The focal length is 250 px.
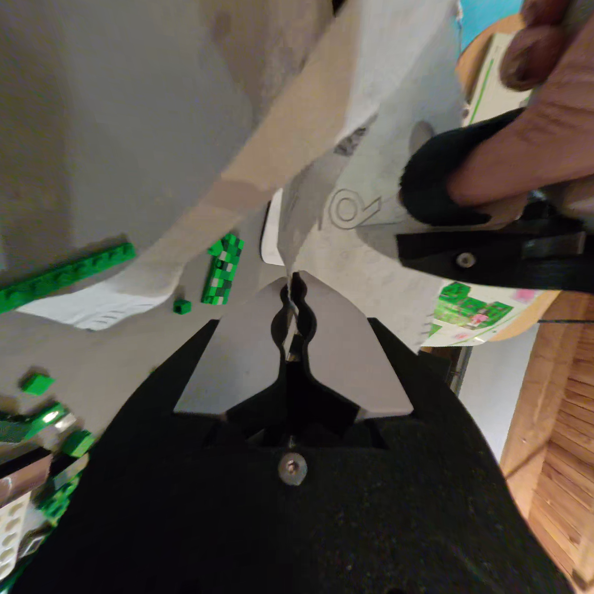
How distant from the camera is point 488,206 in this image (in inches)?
3.44

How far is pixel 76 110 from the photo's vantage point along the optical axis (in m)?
0.100

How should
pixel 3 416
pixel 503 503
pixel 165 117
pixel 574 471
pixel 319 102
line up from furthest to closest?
pixel 574 471 > pixel 165 117 > pixel 3 416 > pixel 319 102 > pixel 503 503

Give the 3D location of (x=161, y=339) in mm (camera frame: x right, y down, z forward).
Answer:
(-99, 31, 182)

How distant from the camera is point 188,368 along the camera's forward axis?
2.98 inches

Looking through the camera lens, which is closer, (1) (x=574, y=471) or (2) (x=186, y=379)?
(2) (x=186, y=379)

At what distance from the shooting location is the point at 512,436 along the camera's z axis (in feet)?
10.335

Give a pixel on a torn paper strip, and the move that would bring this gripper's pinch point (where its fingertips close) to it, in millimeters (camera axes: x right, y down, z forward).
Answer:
[135, 282], offset (-93, 1, 1)

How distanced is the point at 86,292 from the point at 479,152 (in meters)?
0.175

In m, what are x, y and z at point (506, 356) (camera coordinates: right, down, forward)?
(2.752, 0.785, 3.268)

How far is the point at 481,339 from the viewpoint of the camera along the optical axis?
1.290 feet

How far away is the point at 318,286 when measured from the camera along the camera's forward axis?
115 mm

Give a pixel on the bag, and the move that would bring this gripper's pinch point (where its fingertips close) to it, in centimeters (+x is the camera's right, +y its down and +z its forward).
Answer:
[353, 208], offset (3.0, -3.5, -1.9)

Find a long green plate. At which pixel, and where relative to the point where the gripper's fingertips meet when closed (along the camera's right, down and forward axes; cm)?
[64, 279], offset (-9.9, 0.2, -3.6)

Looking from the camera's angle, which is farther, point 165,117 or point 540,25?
point 165,117

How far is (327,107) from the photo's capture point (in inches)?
2.76

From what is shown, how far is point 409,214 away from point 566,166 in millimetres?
48

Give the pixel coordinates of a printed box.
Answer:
(466,308)

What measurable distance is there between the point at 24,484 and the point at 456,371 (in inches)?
166.05

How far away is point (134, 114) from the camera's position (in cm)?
12.0

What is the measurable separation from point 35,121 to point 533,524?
4.867 metres
